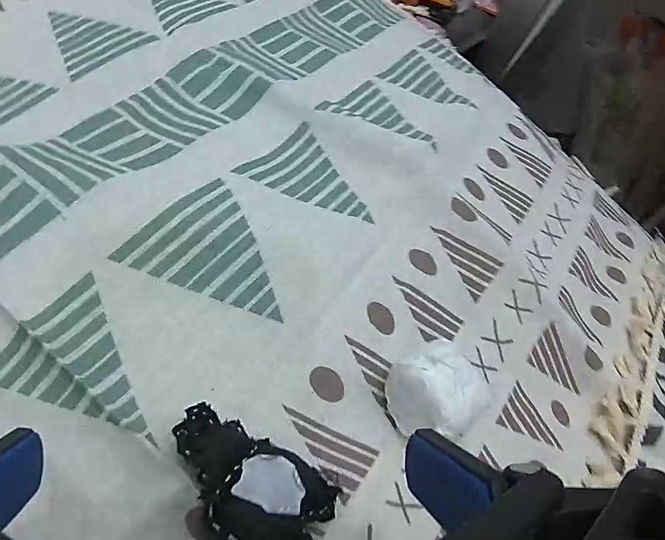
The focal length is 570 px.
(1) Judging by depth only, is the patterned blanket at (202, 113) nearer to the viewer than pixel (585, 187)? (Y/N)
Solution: Y
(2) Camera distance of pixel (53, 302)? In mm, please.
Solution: 199 millimeters
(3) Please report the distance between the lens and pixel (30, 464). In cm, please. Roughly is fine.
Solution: 11 centimeters
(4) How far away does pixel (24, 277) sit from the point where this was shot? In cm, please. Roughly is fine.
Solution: 20 centimeters
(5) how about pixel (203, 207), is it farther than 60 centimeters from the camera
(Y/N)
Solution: N
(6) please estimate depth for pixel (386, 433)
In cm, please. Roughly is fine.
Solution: 24 centimeters
